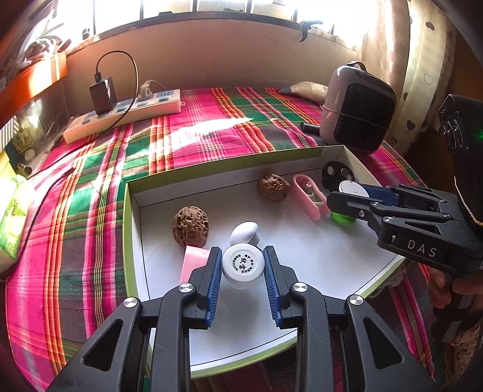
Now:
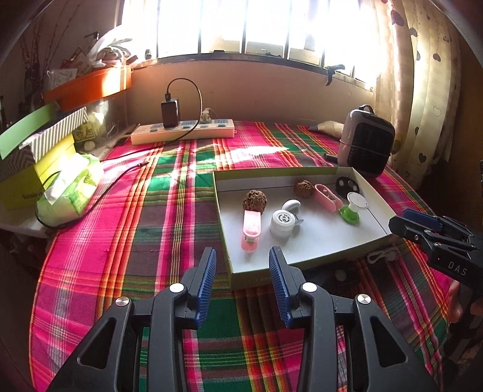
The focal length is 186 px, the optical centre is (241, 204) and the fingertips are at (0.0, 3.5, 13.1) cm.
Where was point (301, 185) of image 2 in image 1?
[268, 184]
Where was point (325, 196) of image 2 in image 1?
[307, 196]
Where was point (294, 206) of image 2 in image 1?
[251, 237]
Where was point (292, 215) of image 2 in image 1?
[256, 251]
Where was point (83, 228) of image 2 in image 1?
[21, 274]
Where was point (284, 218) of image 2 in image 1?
[244, 263]
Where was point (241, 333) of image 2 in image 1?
out of view
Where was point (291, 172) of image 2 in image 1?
[252, 161]
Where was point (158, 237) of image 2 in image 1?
[80, 288]
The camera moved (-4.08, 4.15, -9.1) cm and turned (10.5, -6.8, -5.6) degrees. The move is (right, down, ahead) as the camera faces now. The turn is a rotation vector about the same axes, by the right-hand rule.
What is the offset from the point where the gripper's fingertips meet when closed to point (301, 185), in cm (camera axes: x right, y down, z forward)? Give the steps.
In image 1: (268, 184)
Lens distortion: small
Without the rotation = (268, 184) rotated by (-10.5, 6.8, 5.6) degrees = (291, 222)
Disparity in y = 222 - 185 = 37 px
Pixels from centre = 222 - 204 = 18 px
Depth = (focal length × move down - pixels from centre × move ahead) / disparity = (186 × 4.15 - 18 × (-9.1)) / 37 = (771.9 - (-163.8)) / 37 = 935.7 / 37 = 25.3 cm
Right of the camera ≈ 8.5 cm
Down from the camera ≈ -2.7 cm
Offset = (right, down, depth) - fingertips = (8.5, -2.7, 25.3) - (0.0, 3.5, 13.1) = (8.5, -6.2, 12.2) cm
Would the fingertips close on that exact spot? no
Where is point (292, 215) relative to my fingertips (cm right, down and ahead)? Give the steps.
In image 1: (256, 251)
Lens distortion: small
Without the rotation = (256, 251) rotated by (-10.5, 6.8, 5.6) degrees = (274, 293)
Disparity in y = 293 - 215 = 78 px
Pixels from centre = 293 - 204 = 89 px
Depth = (focal length × move down - pixels from centre × move ahead) / disparity = (186 × 4.15 - 89 × (-9.1)) / 78 = (771.9 - (-809.9)) / 78 = 1581.8 / 78 = 20.3 cm
Right of the camera = (x - centre x) × depth / focal length = (292 - 241) × 20.3 / 186 = 5.6 cm
Down from the camera = (y - centre y) × depth / focal length = (215 - 204) × 20.3 / 186 = 1.2 cm
Offset = (right, down, depth) - fingertips = (5.6, 1.2, 20.3) - (0.0, 3.5, 13.1) = (5.6, -2.3, 7.2) cm
Would the fingertips close on that exact spot? no
